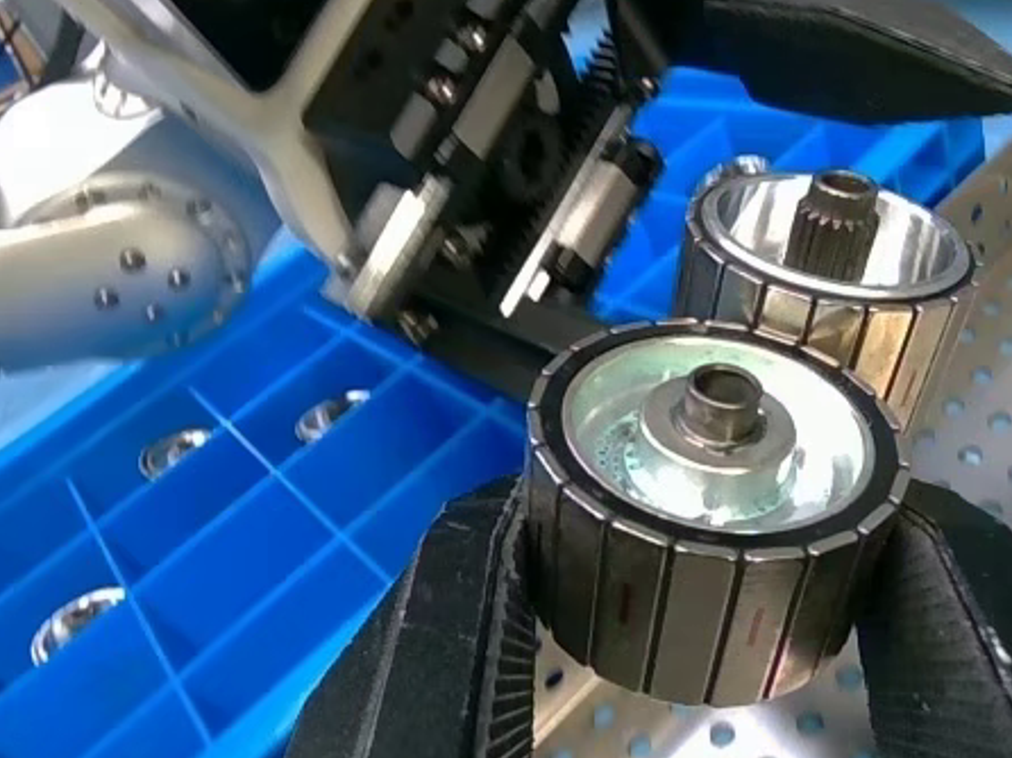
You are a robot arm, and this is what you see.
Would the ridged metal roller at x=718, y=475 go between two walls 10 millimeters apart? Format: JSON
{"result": false}

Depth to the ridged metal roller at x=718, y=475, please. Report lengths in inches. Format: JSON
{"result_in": 3.1}

